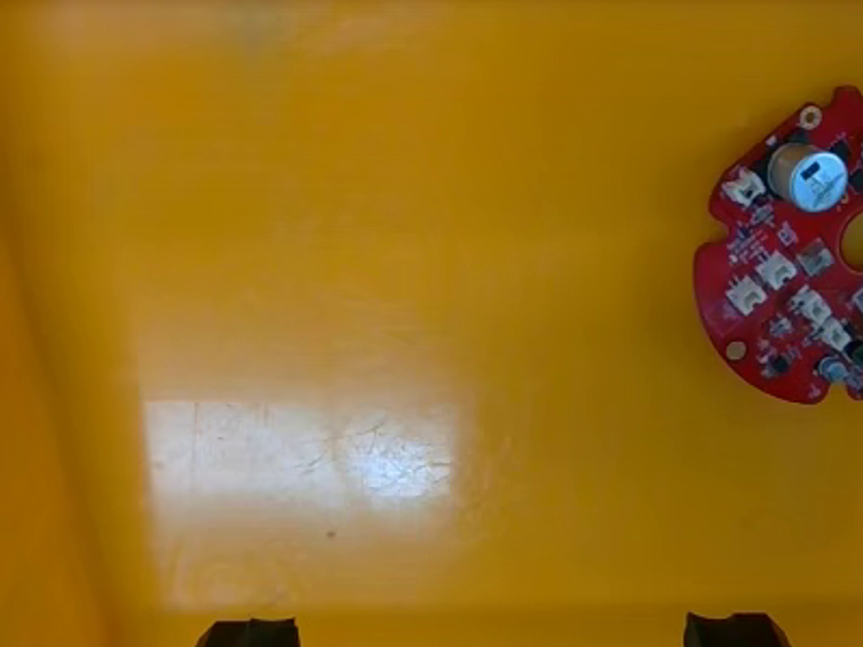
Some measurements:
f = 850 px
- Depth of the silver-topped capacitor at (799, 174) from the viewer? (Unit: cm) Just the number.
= 21.6
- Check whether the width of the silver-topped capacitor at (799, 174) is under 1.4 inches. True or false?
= True.
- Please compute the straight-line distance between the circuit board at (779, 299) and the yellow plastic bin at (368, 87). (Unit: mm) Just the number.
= 130
